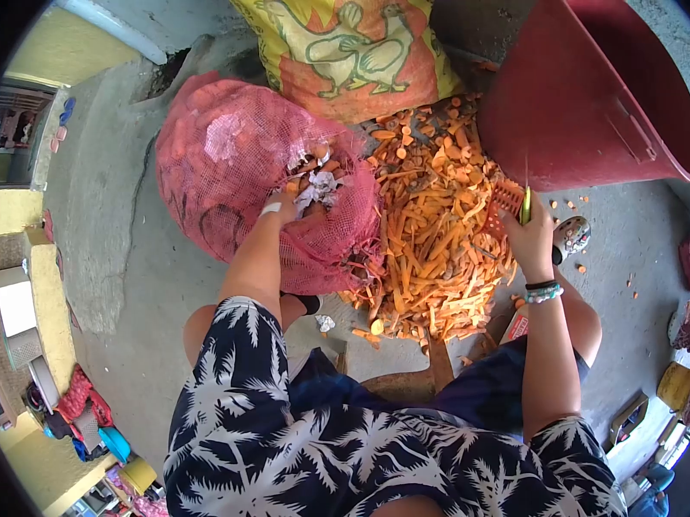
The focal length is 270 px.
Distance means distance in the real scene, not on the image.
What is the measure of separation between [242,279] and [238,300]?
51mm

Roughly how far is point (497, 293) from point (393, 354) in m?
0.358

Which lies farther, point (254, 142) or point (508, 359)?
point (254, 142)

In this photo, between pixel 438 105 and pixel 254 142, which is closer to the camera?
pixel 254 142

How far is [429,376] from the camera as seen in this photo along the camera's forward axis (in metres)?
0.460

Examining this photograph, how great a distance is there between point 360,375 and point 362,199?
0.525 meters

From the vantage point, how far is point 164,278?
87.7 cm

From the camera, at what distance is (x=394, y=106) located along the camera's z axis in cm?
55.9

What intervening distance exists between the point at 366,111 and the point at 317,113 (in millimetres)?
119

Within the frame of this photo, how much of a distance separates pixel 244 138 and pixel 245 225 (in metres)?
0.191

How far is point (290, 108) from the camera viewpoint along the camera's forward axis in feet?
1.885

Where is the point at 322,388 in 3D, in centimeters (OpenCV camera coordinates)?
(-3.6, 19.4, 36.1)

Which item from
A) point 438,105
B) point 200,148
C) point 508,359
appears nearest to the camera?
point 508,359

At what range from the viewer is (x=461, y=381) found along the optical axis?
1.221 feet

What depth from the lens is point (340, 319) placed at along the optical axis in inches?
30.04

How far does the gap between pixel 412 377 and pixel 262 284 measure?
327 millimetres

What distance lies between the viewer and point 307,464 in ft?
0.450

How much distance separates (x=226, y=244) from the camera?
0.596m

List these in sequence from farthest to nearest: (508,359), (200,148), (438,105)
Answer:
(438,105), (200,148), (508,359)

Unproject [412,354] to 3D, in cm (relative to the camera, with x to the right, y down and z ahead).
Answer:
(19.7, 28.3, 73.0)

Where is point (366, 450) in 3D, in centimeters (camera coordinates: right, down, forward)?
(1.5, 16.1, 17.9)

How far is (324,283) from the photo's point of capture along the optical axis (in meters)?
0.645
